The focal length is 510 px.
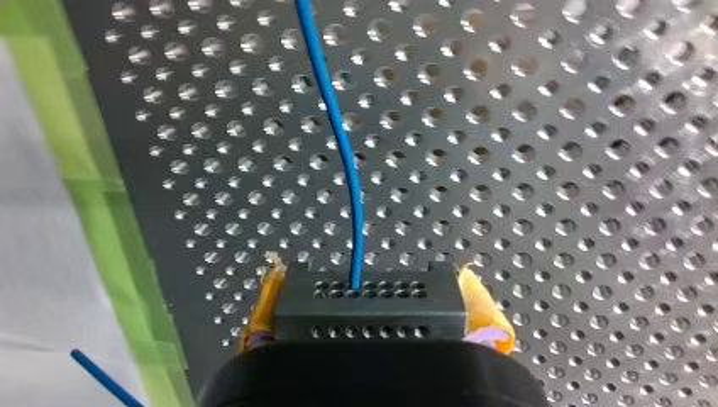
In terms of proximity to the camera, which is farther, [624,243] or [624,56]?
[624,243]

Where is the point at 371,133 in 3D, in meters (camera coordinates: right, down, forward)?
(0.005, -0.041, 0.249)

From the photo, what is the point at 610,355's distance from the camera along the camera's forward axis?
0.952ft

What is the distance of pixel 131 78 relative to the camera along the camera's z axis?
0.848ft

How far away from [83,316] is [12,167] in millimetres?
118

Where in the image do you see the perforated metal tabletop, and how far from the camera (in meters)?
(551, 170), 0.244 meters

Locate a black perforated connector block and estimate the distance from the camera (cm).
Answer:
(370, 297), 10.4 cm

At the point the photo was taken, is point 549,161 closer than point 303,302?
No

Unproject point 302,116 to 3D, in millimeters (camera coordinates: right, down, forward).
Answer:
(-29, -50, 250)

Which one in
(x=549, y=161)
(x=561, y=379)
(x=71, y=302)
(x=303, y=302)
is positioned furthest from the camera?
(x=71, y=302)

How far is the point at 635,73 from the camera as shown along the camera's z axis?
213 millimetres

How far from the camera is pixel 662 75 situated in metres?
0.21

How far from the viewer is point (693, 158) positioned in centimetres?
22.6

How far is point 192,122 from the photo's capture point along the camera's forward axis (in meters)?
0.26

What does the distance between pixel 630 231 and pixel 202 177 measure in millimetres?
223

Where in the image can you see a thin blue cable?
(342, 144)

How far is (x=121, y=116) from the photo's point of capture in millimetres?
270

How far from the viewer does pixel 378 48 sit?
8.93 inches

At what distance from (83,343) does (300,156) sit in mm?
251

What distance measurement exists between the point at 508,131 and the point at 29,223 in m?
0.30
